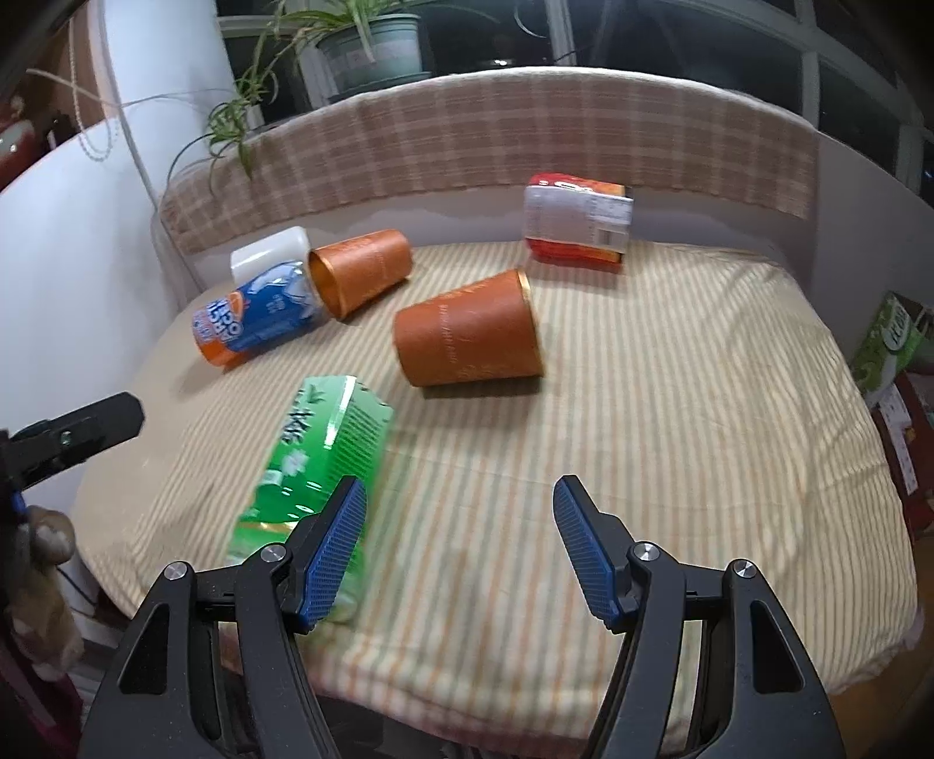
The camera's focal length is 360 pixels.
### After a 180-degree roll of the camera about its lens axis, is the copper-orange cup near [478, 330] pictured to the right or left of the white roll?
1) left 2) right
1) left

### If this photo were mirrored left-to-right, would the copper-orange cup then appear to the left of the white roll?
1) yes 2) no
1) yes

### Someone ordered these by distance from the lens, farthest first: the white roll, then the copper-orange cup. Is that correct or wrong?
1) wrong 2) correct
2) correct

